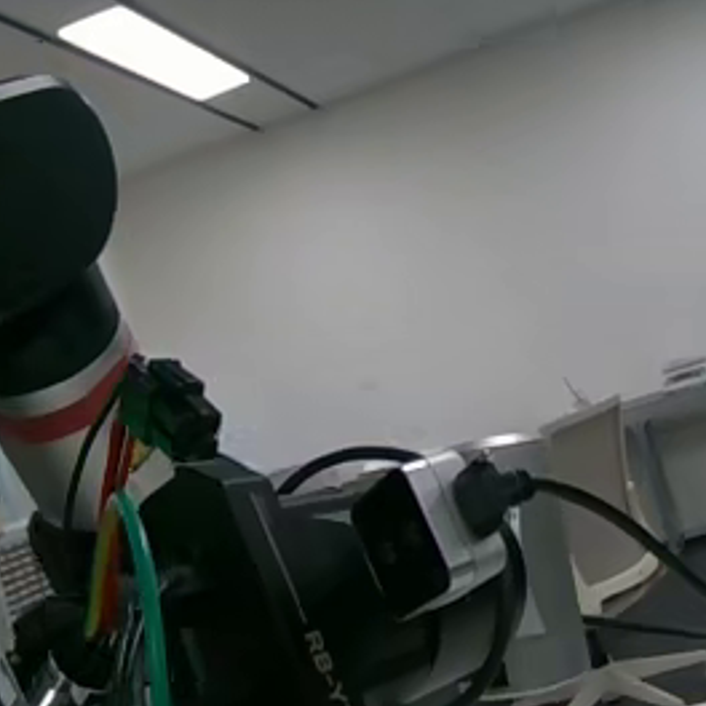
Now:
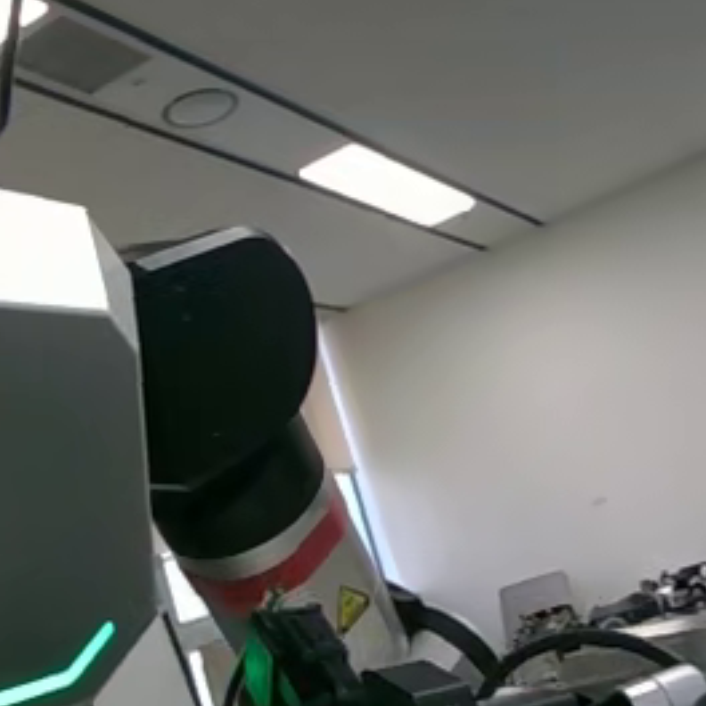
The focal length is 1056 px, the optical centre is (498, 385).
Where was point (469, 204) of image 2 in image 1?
[243, 80]
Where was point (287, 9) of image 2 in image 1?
out of view
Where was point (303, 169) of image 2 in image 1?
[62, 29]
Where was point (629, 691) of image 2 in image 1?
[404, 468]
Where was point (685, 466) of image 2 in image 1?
[453, 356]
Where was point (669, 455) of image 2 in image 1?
[438, 345]
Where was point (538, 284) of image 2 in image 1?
[313, 169]
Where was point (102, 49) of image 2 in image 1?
out of view
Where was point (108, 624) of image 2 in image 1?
out of view
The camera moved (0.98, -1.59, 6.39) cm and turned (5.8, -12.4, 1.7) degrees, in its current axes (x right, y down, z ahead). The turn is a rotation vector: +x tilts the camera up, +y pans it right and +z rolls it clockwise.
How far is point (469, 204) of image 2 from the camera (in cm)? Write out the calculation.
In image 1: (243, 80)
Lens distortion: small
Without the rotation = (243, 80) rotated by (-5.8, 12.4, -1.7) degrees = (473, 204)
Shift in x = 473 - 469 = 4 px, too small to triangulate
Depth by eye: about 476.1 cm
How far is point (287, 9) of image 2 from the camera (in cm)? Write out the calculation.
In image 1: out of view, so can't triangulate
Depth by eye: about 283.7 cm
